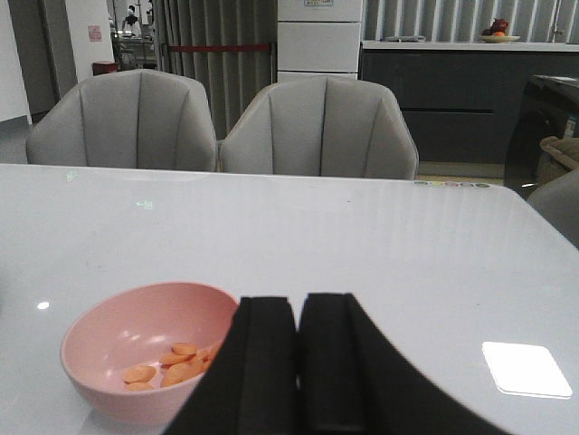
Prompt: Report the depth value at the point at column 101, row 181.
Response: The camera is 852 millimeters from the point at column 101, row 181.

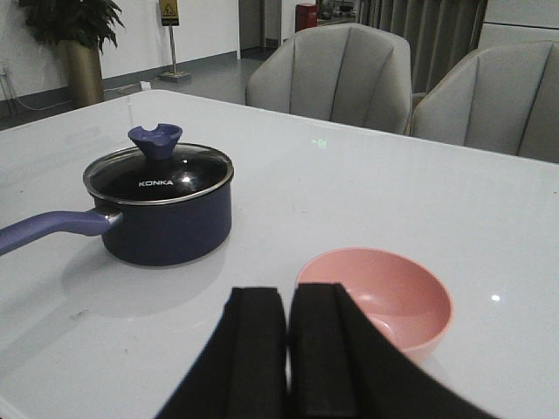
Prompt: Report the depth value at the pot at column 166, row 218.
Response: The camera is 462 millimeters from the pot at column 166, row 218.

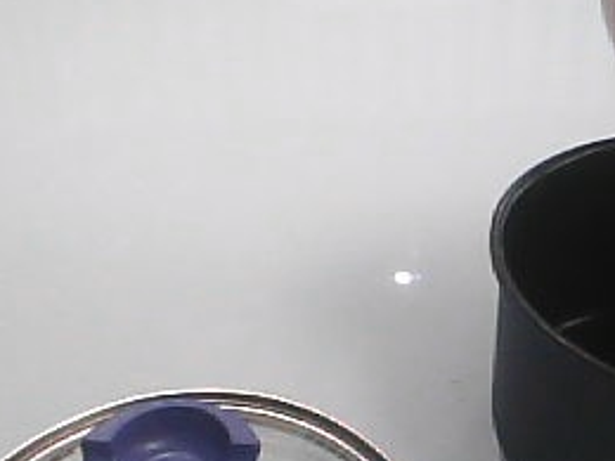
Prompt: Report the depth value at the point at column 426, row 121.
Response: The camera is 668 millimeters from the point at column 426, row 121.

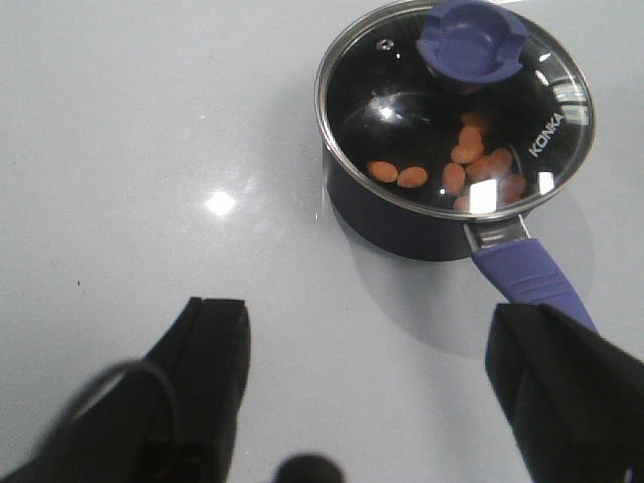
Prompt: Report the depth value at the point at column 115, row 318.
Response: The camera is 340 millimeters from the point at column 115, row 318.

